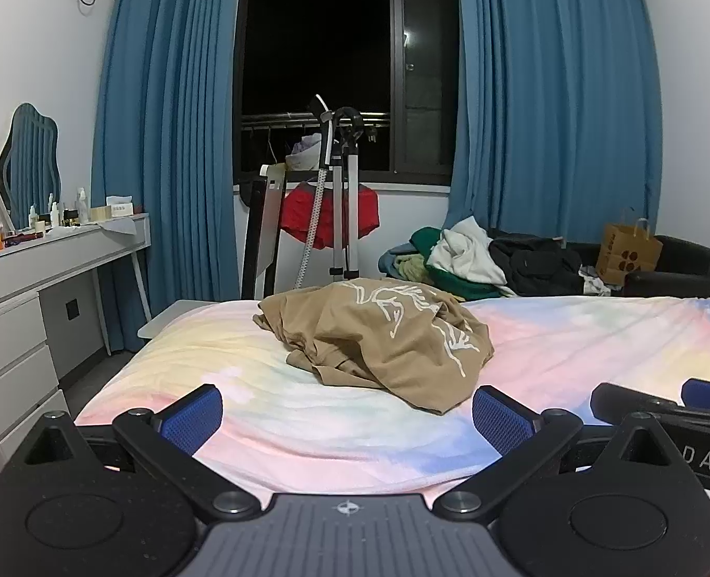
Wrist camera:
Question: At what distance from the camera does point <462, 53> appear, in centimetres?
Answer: Its depth is about 148.9 centimetres.

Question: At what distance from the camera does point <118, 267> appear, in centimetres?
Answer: Its depth is about 170.7 centimetres.

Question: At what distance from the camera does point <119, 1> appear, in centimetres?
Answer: Its depth is about 138.1 centimetres.

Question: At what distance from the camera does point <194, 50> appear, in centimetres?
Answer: Its depth is about 150.8 centimetres.

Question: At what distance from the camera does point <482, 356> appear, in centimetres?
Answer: Its depth is about 46.6 centimetres.

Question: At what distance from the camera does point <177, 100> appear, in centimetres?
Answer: Its depth is about 159.1 centimetres.

